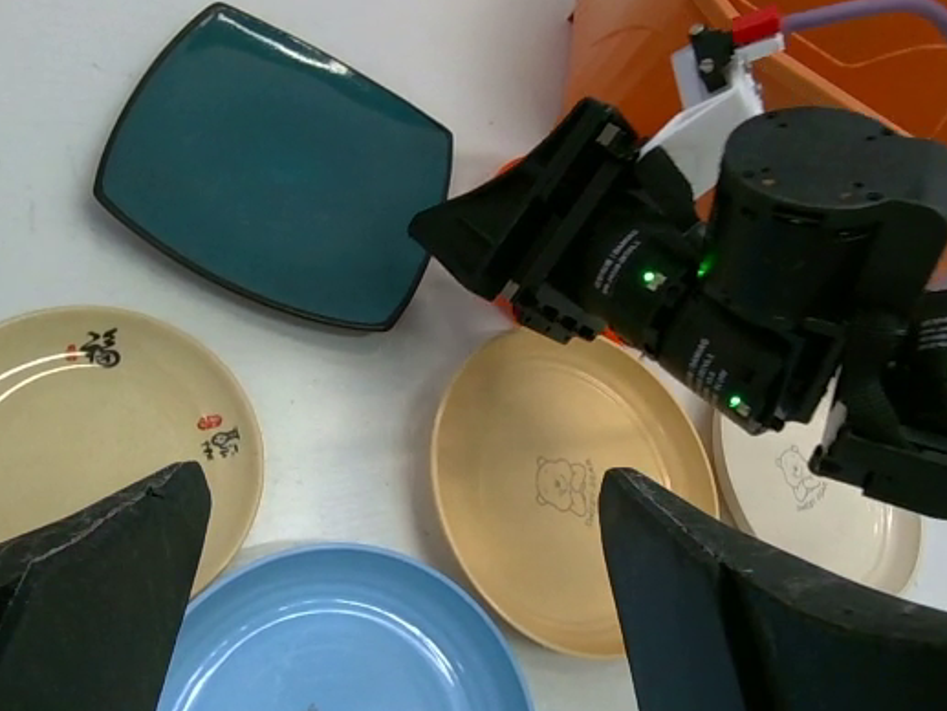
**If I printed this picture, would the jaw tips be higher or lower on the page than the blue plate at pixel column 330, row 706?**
The jaw tips are higher in the picture.

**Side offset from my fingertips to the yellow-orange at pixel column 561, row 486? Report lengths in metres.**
From here, 0.086 m right.

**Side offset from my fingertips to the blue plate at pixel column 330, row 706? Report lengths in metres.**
From here, 0.039 m left.

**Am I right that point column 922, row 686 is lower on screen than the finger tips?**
Yes.

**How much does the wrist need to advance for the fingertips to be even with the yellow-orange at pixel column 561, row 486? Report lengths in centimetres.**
Estimated 15.3 cm.

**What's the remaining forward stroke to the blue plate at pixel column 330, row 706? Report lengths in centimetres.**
Roughly 1.9 cm.

